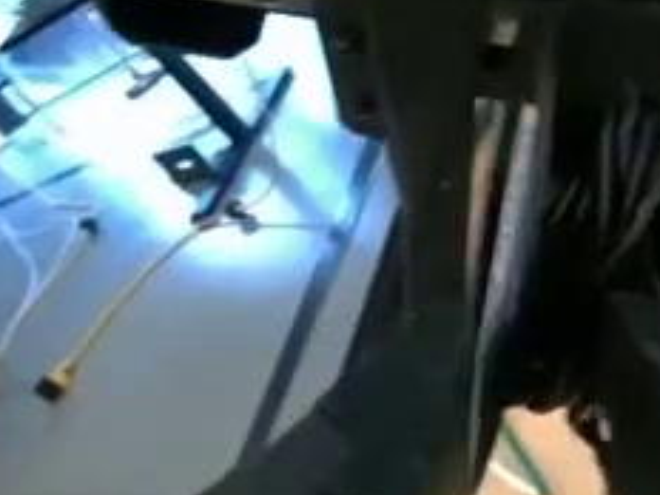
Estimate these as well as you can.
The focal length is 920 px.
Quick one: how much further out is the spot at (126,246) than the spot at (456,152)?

About 10.3 feet further away.

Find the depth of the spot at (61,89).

15.1 feet.

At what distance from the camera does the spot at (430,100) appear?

Somewhere near 0.5 feet.

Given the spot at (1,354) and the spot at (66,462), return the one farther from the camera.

The more distant is the spot at (1,354).

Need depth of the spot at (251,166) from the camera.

That's 10.3 feet.

